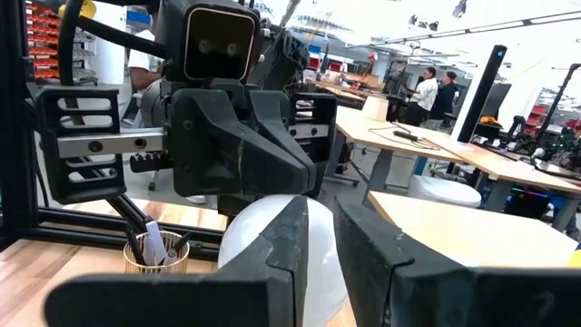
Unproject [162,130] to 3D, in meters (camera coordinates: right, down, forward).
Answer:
(-0.073, -0.018, 0.169)

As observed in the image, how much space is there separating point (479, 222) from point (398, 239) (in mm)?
1124

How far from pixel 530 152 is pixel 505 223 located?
2.597 meters

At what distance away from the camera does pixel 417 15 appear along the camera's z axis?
15.187 feet

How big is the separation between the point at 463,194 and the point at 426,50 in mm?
3745

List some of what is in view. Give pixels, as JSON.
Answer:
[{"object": "white bulb", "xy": [243, 226]}]

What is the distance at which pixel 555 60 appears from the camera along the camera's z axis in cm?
362.5

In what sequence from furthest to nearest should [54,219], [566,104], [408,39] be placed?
[408,39]
[566,104]
[54,219]

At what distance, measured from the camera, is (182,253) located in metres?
0.389

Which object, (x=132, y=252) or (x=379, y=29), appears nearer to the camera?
(x=132, y=252)

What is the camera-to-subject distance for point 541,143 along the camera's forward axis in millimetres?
3003

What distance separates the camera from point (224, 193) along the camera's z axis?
0.159 m

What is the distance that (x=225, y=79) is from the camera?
19.0 centimetres

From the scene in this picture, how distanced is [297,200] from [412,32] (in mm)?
5431

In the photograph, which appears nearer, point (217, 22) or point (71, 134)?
point (71, 134)

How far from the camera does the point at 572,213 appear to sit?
2295 mm

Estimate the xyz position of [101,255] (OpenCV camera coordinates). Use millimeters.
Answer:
(-311, 157, 482)

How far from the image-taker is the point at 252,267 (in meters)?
0.058
